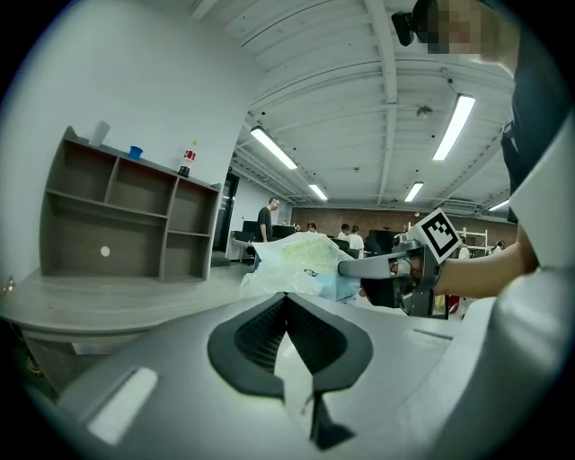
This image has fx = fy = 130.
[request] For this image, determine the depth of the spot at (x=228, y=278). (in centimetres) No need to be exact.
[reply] 270
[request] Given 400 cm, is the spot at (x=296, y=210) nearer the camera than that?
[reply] no
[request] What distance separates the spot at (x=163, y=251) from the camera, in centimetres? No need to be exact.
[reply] 53
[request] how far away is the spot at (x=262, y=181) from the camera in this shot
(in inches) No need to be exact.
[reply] 171
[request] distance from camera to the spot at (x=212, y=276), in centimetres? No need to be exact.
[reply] 261
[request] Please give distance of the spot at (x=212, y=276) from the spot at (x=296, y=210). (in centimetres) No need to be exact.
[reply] 401
